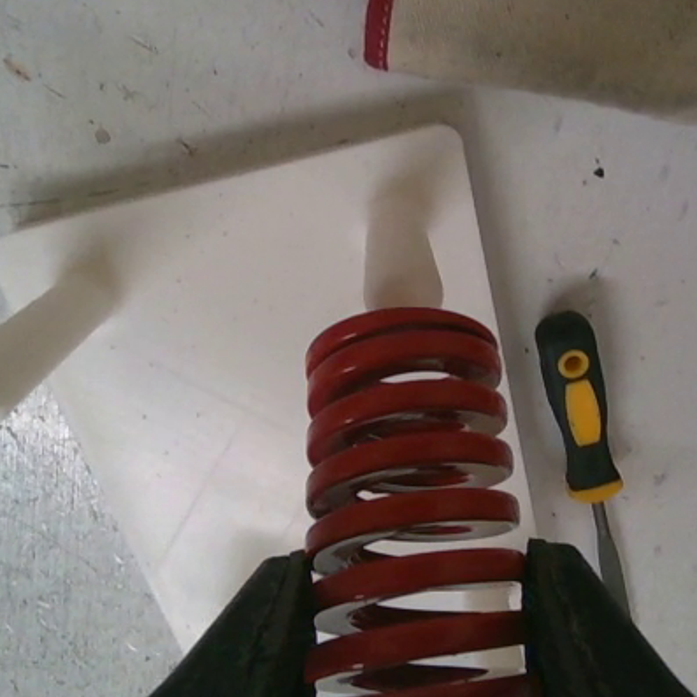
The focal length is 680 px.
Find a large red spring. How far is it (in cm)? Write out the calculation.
Pixel: (404, 450)
Edges: (316, 523), (517, 510)
Apparent size = √((517 − 316)² + (523 − 510)²) = 201 px
Real size ≈ 2.9 cm
Distance from the camera = focal length × real size / apparent size = 680 × 2.9 / 201 = 9.8 cm
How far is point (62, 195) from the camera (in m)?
0.173
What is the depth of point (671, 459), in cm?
21.6
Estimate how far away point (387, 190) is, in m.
0.173
